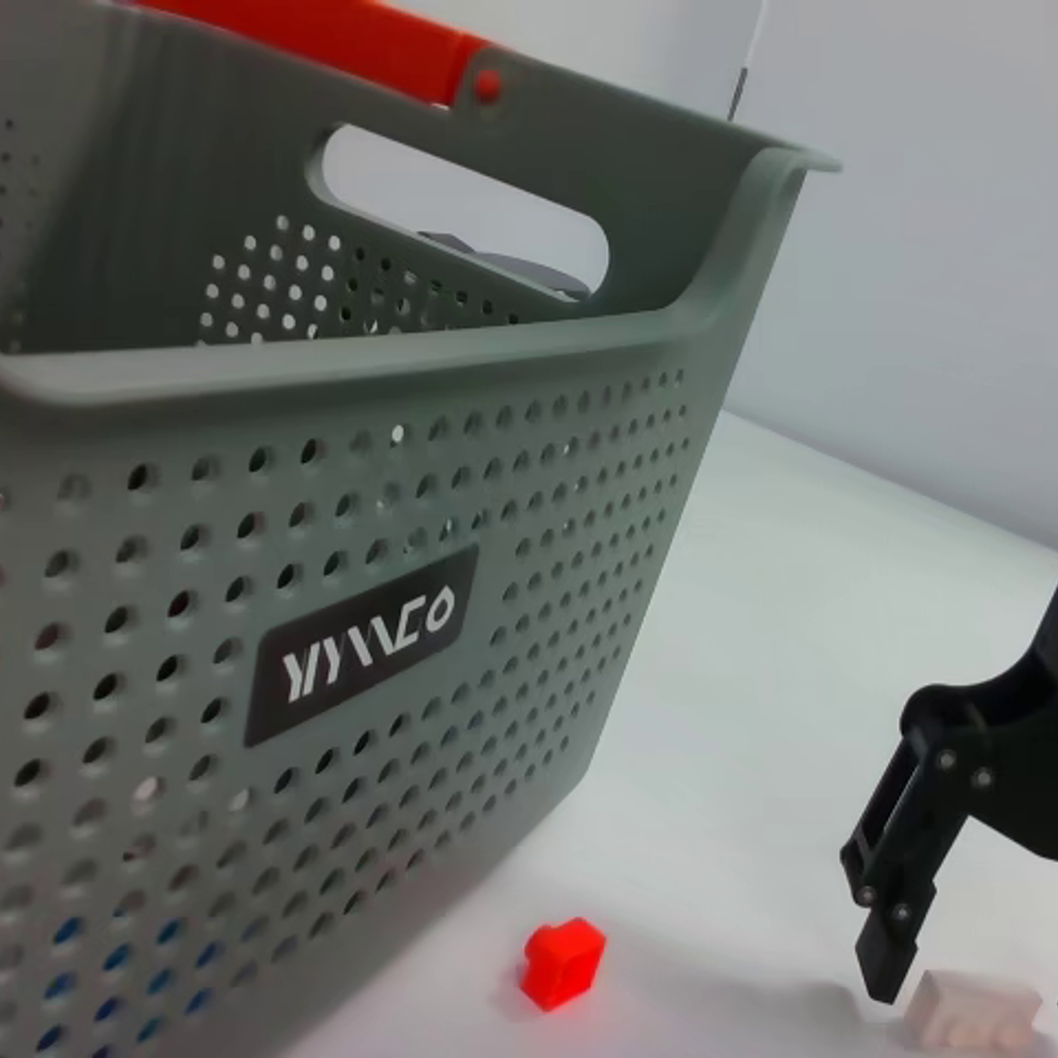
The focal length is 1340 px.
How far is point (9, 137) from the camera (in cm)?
41.2
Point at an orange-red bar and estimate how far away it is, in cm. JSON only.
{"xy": [360, 36], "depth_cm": 42.1}
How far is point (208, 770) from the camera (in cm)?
20.6
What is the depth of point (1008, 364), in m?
0.824
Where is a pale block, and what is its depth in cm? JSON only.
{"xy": [973, 1017], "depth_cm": 34.2}
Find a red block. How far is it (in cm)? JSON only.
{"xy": [560, 962], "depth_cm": 31.1}
